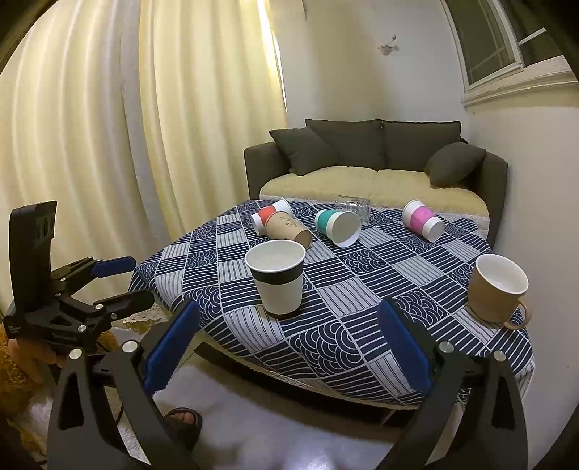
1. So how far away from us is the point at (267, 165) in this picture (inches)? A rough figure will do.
~46 in
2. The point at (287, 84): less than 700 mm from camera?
no
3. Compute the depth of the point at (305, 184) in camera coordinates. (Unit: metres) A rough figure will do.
~1.06 m
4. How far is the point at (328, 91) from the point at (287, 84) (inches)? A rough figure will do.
~14 in
